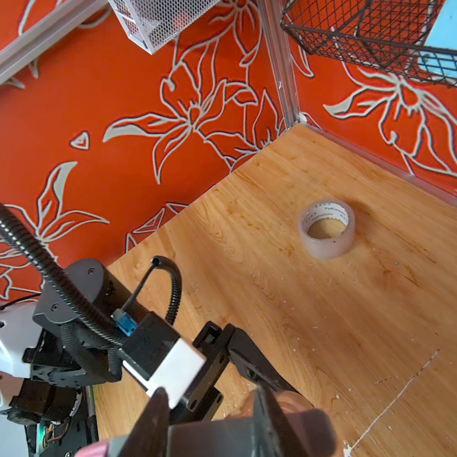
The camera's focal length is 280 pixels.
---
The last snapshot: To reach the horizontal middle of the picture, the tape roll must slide left.
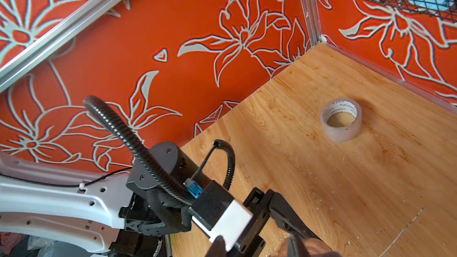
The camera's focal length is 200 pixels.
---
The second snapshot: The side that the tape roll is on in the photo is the right.
